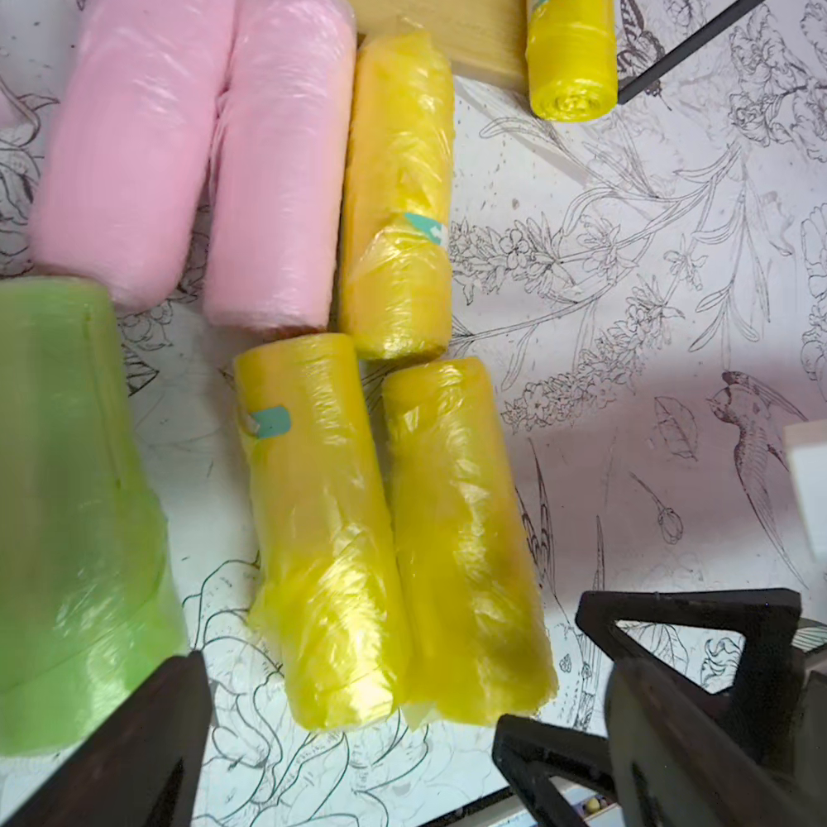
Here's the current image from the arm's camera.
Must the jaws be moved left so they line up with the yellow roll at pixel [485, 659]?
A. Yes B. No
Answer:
B. No
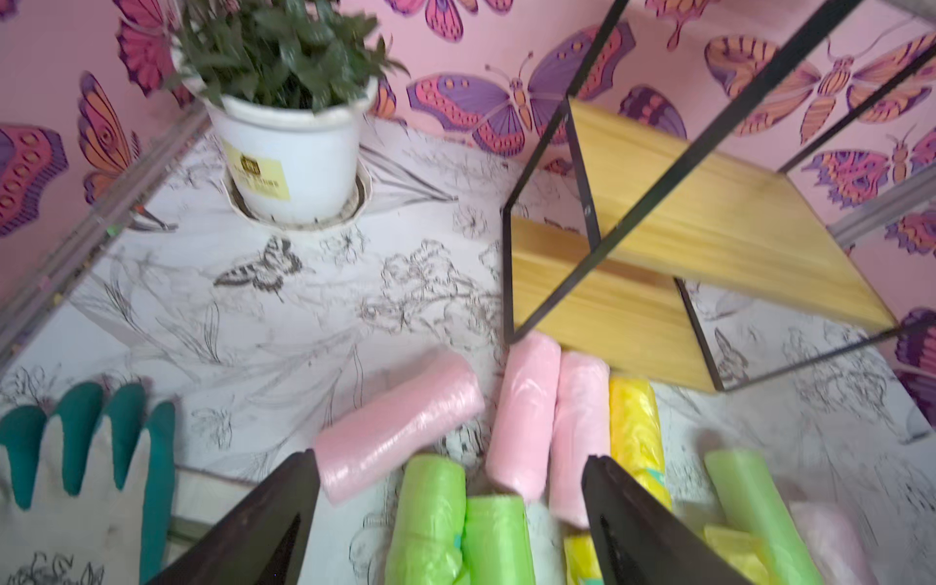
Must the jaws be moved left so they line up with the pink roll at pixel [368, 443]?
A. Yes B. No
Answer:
A. Yes
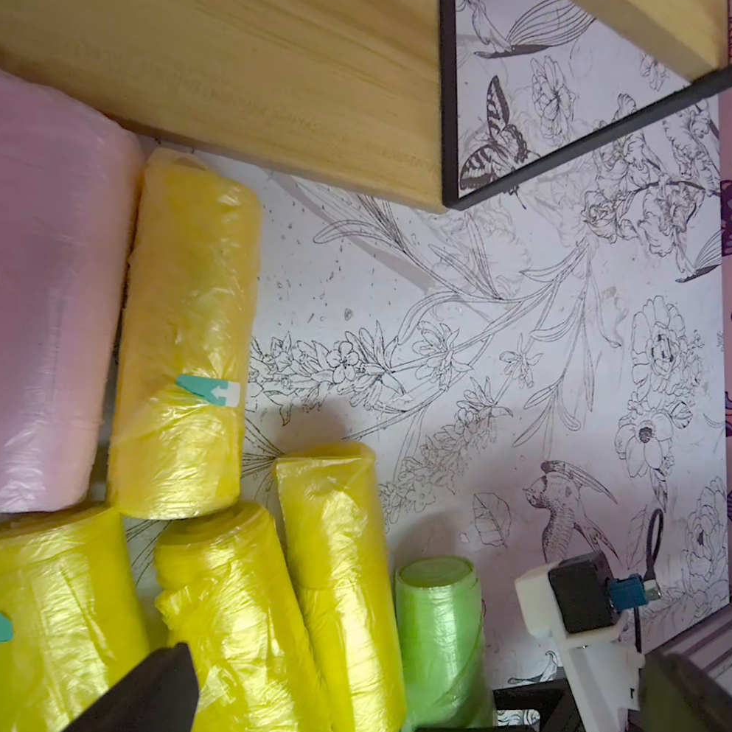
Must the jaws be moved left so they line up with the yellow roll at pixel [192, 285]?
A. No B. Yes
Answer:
B. Yes
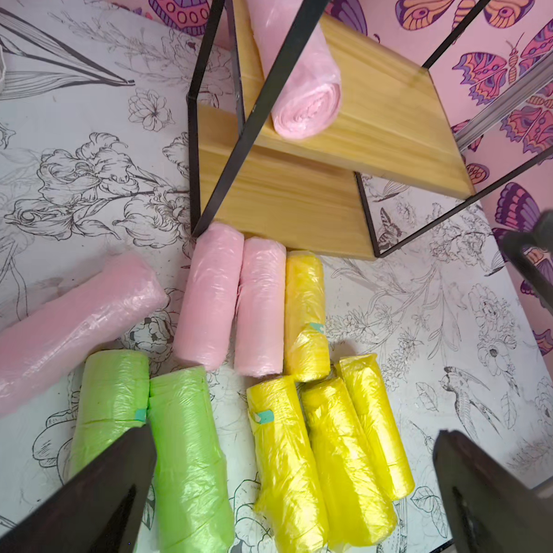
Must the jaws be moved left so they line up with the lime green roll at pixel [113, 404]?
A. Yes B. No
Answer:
A. Yes
